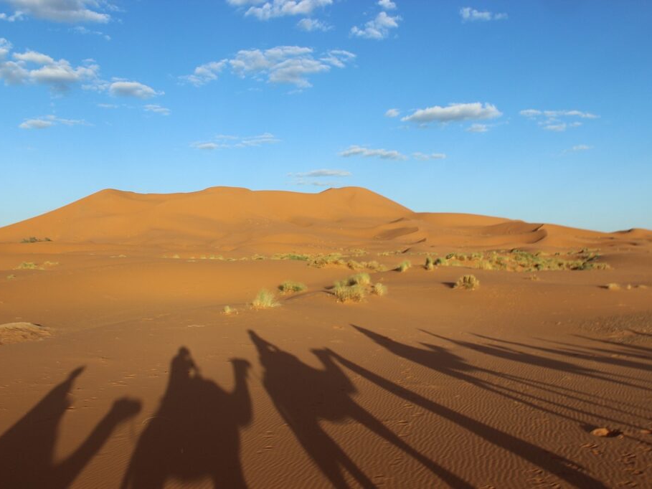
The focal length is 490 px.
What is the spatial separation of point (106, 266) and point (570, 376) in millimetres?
20979

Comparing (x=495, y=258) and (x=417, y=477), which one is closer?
(x=417, y=477)

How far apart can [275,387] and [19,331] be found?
7.16m

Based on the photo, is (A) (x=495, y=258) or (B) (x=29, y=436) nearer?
(B) (x=29, y=436)

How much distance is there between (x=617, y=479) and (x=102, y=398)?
5.58 meters

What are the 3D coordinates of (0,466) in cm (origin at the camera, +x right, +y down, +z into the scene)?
(-284, 194, 428)

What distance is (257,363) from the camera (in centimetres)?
811

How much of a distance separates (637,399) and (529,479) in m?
2.89

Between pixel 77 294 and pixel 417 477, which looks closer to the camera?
pixel 417 477

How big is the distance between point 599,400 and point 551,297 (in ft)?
36.8

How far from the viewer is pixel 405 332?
11.9m

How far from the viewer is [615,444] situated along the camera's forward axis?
4537 mm

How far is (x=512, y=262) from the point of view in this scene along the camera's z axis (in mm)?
31383

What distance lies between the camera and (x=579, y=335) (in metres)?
11.6

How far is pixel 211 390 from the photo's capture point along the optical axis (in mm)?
6592

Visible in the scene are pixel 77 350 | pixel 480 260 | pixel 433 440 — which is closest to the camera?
pixel 433 440

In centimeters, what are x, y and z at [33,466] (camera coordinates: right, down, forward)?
(-256, 194, 429)

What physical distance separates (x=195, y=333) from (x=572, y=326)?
9.35m

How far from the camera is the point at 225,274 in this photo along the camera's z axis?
75.4ft

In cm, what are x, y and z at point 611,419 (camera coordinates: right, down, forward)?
(304, 186, 522)

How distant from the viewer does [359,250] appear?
49.3 meters

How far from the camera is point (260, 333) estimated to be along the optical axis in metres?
10.7

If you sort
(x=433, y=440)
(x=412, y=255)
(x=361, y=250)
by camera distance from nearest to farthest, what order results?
(x=433, y=440), (x=412, y=255), (x=361, y=250)
